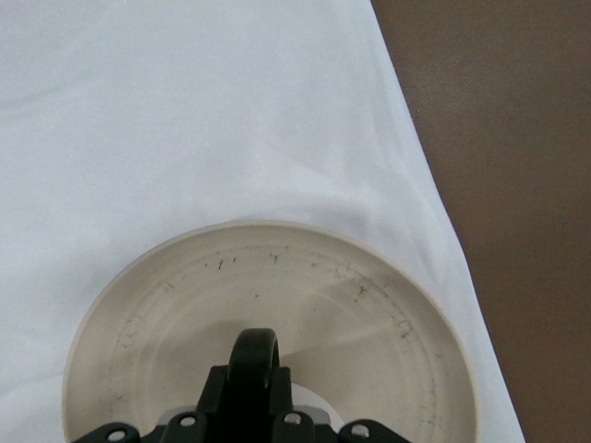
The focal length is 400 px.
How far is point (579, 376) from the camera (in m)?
0.225
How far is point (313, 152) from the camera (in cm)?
22.0
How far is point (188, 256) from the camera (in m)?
0.227
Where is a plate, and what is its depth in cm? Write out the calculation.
Pixel: (367, 342)
Opposite edges: (82, 323), (463, 355)
Apparent size = √((463 - 82)² + (355 - 323)²) = 382 px
Physical size ≈ 21.9 cm
Depth = focal length × physical size / apparent size = 400 × 21.9 / 382 = 22.9 cm
